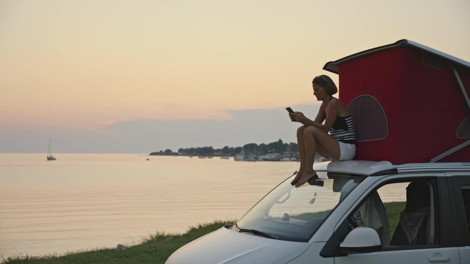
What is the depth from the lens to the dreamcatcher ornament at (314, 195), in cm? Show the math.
Edge pixels: (316, 190), (310, 204)
Physical span across the line of sight ≈ 16.8 cm
Apparent span = √((316 − 310)² + (204 − 190)²) = 15 px
Focal length ≈ 430 px
Depth = focal length × physical span ÷ apparent span = 430 × 16.8 ÷ 15 = 481.6 cm
